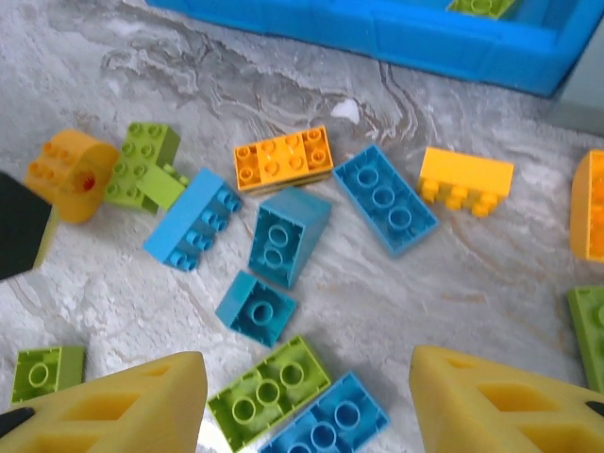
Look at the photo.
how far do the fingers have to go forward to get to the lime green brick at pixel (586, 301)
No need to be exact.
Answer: 3 inches from the fingertips.
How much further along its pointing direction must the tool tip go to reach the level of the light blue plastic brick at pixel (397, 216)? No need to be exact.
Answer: It's 5 inches.
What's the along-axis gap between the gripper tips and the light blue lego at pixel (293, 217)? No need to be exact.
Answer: 5 inches.
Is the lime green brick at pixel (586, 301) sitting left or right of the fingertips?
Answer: Confirmed: right.
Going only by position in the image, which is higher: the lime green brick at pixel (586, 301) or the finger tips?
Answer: In the image, the lime green brick at pixel (586, 301) appears higher than the finger tips.
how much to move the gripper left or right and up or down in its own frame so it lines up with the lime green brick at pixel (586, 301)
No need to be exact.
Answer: To line the gripper up with the lime green brick at pixel (586, 301) in its own frame, it should move 6 inches to the right and 2 inches down.
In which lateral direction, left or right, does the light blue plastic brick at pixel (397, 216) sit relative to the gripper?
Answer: For the light blue plastic brick at pixel (397, 216), it's right.
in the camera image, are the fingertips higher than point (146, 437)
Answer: Yes.
